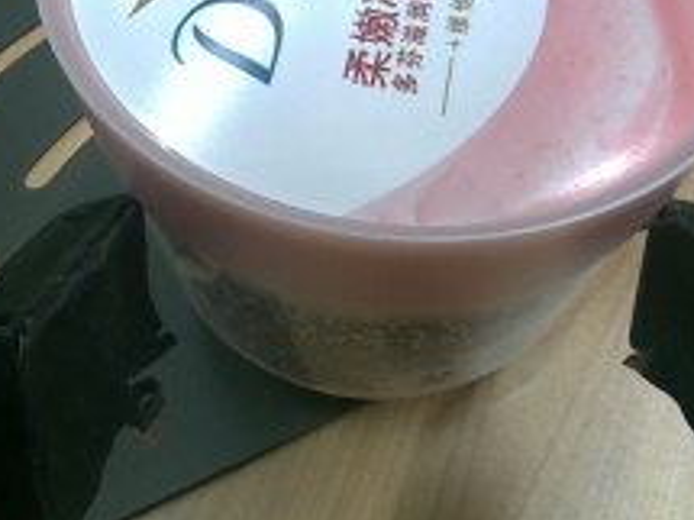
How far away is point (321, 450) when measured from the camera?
147mm

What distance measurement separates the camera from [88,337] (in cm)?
7.4

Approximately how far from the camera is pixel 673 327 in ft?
0.28

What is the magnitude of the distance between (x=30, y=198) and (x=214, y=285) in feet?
0.35

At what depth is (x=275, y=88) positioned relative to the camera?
7.0 centimetres

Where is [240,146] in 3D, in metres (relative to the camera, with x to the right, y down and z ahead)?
(-0.010, -0.011, 0.068)

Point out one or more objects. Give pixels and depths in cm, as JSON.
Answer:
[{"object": "tub", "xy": [401, 72], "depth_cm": 7.1}]

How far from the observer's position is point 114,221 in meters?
0.08

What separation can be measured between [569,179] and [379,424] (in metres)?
0.09

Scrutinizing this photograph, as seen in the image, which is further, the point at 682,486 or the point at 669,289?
the point at 682,486

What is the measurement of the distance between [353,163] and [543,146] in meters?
0.02

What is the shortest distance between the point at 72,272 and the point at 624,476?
0.12m

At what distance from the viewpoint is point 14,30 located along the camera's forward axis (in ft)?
0.67

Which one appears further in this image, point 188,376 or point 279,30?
point 188,376

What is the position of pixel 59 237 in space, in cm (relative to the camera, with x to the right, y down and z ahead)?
(-3.4, -0.3, 8.2)

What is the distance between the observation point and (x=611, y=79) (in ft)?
0.23

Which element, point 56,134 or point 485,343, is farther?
point 56,134

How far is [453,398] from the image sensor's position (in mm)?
151
